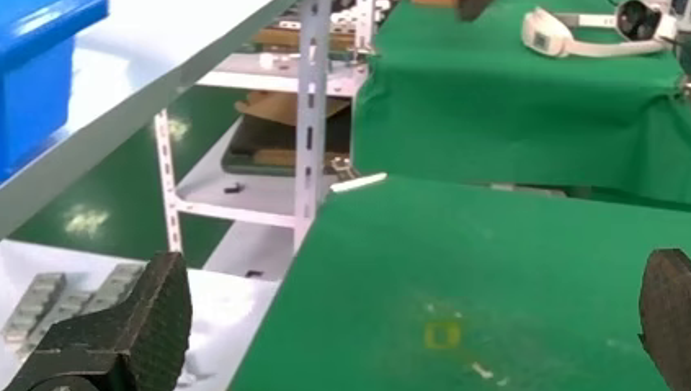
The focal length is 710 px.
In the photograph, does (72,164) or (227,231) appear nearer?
(72,164)

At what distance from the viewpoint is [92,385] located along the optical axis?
0.110 metres

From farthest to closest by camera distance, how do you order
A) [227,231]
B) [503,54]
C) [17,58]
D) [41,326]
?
[227,231] > [503,54] > [41,326] > [17,58]

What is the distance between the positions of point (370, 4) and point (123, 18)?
96.0 cm

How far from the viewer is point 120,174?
2.554 meters

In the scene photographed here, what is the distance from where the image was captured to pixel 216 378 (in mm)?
733

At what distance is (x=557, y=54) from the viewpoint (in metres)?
1.364

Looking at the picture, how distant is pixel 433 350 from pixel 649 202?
0.875 metres

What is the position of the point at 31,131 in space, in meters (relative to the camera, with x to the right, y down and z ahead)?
(-0.138, -0.028, 0.318)

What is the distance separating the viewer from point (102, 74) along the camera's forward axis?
400 millimetres

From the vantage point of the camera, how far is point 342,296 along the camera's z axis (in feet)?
2.222

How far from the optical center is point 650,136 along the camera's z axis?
1.284 m

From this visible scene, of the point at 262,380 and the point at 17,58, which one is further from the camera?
the point at 262,380

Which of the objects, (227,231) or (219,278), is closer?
(219,278)

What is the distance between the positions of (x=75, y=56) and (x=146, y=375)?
34.0 centimetres

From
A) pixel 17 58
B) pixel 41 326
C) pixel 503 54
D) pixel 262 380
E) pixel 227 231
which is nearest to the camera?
pixel 17 58

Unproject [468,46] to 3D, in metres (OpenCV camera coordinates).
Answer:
(0.240, -0.289, 1.394)

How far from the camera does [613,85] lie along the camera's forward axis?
1.262m

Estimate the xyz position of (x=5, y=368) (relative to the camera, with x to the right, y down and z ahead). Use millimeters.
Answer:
(-359, 184, 752)

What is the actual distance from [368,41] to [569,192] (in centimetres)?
49.2

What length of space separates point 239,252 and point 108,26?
1.632 meters

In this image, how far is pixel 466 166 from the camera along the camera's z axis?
53.79 inches

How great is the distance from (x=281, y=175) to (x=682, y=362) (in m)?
1.768
